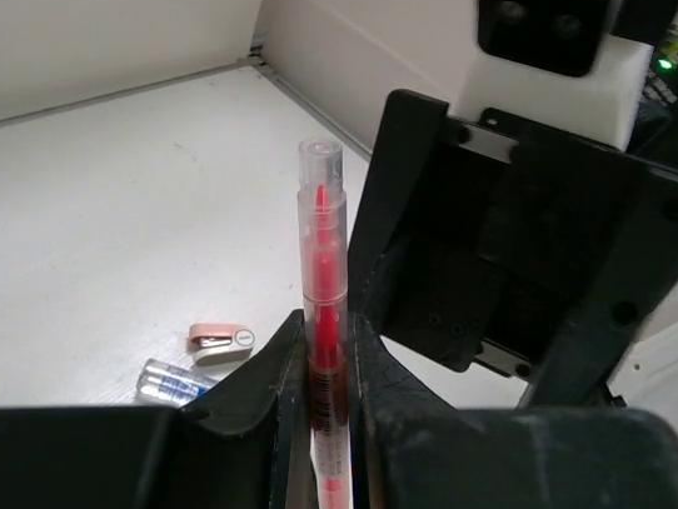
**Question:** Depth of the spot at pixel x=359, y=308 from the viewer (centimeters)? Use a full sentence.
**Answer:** The spot at pixel x=359, y=308 lies at roughly 16.5 cm from the camera.

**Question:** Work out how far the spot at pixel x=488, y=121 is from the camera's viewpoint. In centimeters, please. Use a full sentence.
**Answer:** The spot at pixel x=488, y=121 has a depth from the camera of 17.5 cm.

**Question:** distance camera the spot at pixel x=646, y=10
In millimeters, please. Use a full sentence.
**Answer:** The spot at pixel x=646, y=10 has a depth from the camera of 141 mm.

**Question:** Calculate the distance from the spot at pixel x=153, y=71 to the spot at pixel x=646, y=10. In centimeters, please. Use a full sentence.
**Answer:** Going straight from the spot at pixel x=153, y=71 to the spot at pixel x=646, y=10 covers 76.7 cm.

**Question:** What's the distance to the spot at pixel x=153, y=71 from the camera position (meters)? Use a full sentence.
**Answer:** The distance from the camera to the spot at pixel x=153, y=71 is 0.773 m.

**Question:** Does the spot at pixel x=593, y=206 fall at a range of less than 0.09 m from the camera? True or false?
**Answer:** False.

